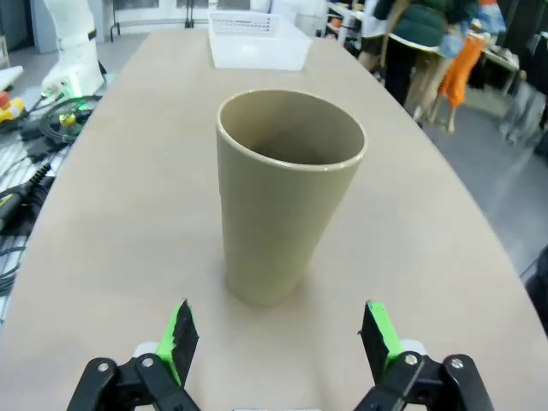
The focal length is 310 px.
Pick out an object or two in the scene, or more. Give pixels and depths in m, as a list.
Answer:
- tan cup (287,197): 0.155 m

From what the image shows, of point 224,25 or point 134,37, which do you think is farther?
point 134,37

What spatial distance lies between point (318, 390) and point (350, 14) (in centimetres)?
299.6

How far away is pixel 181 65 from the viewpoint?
58.7 centimetres

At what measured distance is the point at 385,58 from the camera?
174.4 centimetres

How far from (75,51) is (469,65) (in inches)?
107.24

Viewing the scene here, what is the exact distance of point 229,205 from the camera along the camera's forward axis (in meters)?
0.18

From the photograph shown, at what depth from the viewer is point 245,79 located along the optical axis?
1.863 feet

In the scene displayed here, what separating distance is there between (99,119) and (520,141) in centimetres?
428.1

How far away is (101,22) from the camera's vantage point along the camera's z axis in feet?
9.08

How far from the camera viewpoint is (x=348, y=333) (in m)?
0.25

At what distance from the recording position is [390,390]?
77mm

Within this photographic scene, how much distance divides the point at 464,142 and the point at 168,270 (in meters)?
2.98

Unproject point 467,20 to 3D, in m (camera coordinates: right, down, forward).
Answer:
(1.227, -1.250, 1.422)

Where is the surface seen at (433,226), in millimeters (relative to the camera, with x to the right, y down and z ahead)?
(202, 13, 361)

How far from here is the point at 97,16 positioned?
106.04 inches

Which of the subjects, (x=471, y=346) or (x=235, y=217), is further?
(x=471, y=346)

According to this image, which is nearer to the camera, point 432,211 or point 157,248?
point 157,248
